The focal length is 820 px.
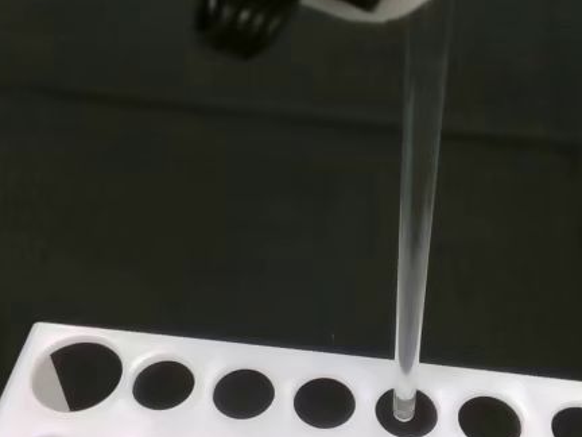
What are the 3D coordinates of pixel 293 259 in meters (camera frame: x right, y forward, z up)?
(0.001, 0.445, -0.022)

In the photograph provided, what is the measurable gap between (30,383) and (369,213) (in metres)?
0.235

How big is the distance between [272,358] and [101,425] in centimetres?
6.3

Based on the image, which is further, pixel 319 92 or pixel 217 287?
pixel 319 92

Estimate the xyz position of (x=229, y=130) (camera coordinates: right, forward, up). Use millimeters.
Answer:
(-39, 521, 56)

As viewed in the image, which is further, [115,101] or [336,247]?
[115,101]

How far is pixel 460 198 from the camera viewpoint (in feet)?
1.577

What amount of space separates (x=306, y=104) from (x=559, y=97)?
0.559 ft

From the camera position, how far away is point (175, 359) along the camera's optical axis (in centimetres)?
29.8

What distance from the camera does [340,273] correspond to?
44.0 cm

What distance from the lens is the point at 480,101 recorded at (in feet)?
1.790

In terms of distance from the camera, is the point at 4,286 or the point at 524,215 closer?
the point at 4,286

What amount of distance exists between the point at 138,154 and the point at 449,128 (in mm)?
196

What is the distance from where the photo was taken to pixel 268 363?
29.5cm

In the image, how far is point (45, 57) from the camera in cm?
57.0

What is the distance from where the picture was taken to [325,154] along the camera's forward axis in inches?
19.92

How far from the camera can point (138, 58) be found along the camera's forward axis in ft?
1.875
